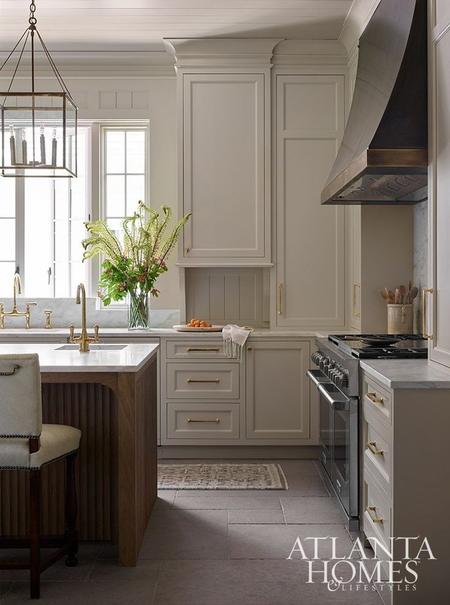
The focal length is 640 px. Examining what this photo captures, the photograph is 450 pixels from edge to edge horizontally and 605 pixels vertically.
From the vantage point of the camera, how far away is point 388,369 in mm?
2676

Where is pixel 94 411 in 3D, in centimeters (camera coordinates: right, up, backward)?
(-60, -51, -296)

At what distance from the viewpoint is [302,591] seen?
8.42 feet

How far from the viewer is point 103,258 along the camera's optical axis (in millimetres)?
5070

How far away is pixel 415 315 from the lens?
406 cm

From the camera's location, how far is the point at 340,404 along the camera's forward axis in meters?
3.07

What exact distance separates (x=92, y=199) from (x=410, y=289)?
8.35 feet

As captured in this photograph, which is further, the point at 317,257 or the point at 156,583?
the point at 317,257

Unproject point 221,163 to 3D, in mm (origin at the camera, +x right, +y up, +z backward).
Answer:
(-24, 1008, -4641)

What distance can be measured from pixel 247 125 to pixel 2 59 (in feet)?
6.38

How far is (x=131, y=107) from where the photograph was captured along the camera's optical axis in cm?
497

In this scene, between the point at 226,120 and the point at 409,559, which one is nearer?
the point at 409,559

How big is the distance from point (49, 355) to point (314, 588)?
5.10 ft

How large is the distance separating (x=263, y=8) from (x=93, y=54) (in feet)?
4.75

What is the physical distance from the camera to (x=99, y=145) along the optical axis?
199 inches

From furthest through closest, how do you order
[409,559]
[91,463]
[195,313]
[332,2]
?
1. [195,313]
2. [332,2]
3. [91,463]
4. [409,559]

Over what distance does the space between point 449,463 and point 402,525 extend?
29 centimetres

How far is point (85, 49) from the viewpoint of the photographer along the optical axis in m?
4.80

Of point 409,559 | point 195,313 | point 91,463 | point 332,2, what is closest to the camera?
point 409,559

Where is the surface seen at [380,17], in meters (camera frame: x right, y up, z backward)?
(0.82, 1.51, -3.39)

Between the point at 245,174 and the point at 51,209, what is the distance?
161cm

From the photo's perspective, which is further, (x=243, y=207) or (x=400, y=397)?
(x=243, y=207)

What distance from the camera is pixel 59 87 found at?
4.93 meters
